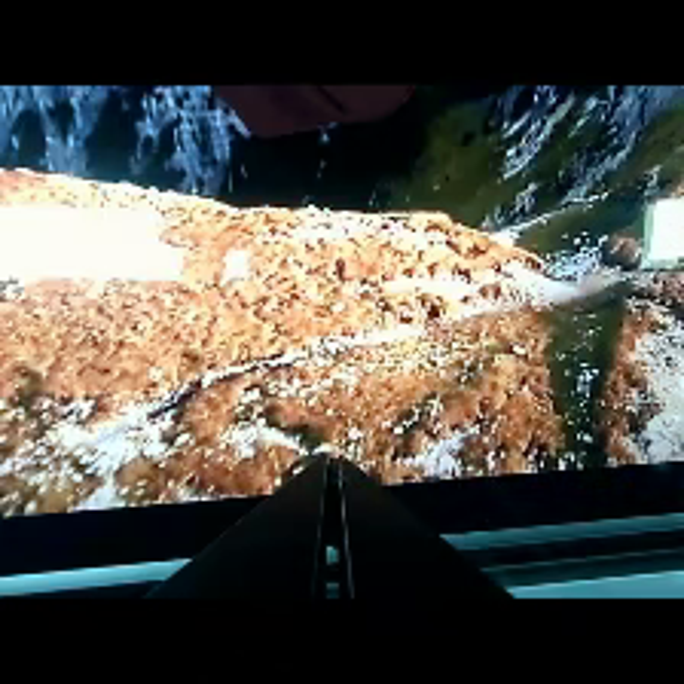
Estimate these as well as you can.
<question>Can you measure the point at (224, 331) to the point at (74, 358) (cm)? Roughly is fine.</question>
<answer>Roughly 9 centimeters</answer>
<question>What is the Euclidean distance between the point at (254, 276) and the point at (618, 248) (cm)? Roughly is fine.</question>
<answer>Roughly 23 centimeters</answer>
<question>Quick one: depth of the point at (224, 331) (cm)? Roughly is fine.</question>
<answer>Roughly 45 centimeters</answer>
<question>Compute the depth of the point at (254, 276) in camera coordinates. (in cm) Roughly is fine.</question>
<answer>Roughly 44 centimeters</answer>
<question>Quick one: depth of the point at (273, 355) (cm)? Roughly is fine.</question>
<answer>Roughly 46 centimeters</answer>
<question>If I'm looking through this camera, how far away is the point at (227, 276) (cm)? Roughly is fine.</question>
<answer>Roughly 44 centimeters</answer>
